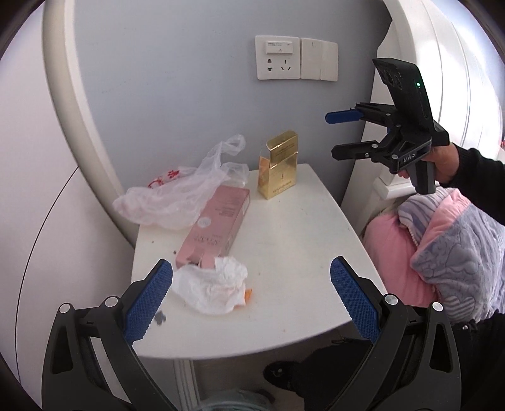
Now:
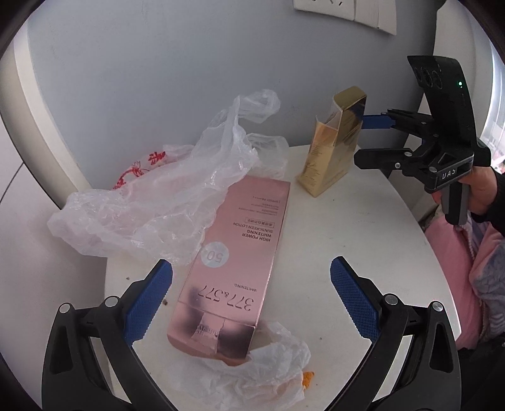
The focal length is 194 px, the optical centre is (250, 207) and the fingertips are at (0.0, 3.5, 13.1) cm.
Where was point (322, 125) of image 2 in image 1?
[262, 158]
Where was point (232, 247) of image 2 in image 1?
[213, 219]
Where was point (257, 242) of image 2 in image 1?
[226, 217]
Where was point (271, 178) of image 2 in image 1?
[238, 187]
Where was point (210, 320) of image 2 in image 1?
[198, 250]
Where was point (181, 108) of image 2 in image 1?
[189, 145]
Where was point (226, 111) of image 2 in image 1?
[215, 148]
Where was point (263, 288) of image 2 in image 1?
[226, 237]
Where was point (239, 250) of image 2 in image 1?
[216, 220]
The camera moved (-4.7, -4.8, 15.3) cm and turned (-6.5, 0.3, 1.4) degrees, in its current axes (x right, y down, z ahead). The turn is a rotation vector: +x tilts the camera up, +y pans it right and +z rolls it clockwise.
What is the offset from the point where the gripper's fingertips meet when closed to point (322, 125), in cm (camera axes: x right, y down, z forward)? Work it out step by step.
Same point in image 1: (262, 158)
Lens distortion: too large to triangulate
Estimated depth: about 14.9 cm
Right of the camera: about 6.2 cm
Down from the camera: about -7.1 cm
From the fingertips = (right, down, depth) - fingertips = (6.2, -7.1, 14.9) - (0.0, 3.5, 13.1) = (6.2, -10.6, 1.8) cm
Between the fingers? no
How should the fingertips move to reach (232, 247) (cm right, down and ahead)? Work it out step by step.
Same point in image 1: (213, 219)
Lens distortion: small
With the camera's turn undone = (213, 219) rotated by (6.5, -0.3, -1.4) degrees = (212, 198)
Disparity in y = 198 - 247 = -49 px
Pixels from centre = 198 - 207 = -9 px
Depth = (focal length * move down - pixels from centre * move ahead) / disparity = (194 * (-4.8) - (-9) * 15.3) / (-49) = (-931.2 - (-137.7)) / (-49) = -793.5 / (-49) = 16.2 cm
Right of the camera = (x - centre x) * depth / focal length = (232 - 250) * 16.2 / 194 = -1.5 cm
Down from the camera = (y - centre y) * depth / focal length = (247 - 207) * 16.2 / 194 = 3.3 cm
From the fingertips = (right, down, depth) - fingertips = (-1.5, 3.3, 16.2) - (0.0, 3.5, 13.1) = (-1.5, -0.2, 3.1) cm
Between the fingers? no
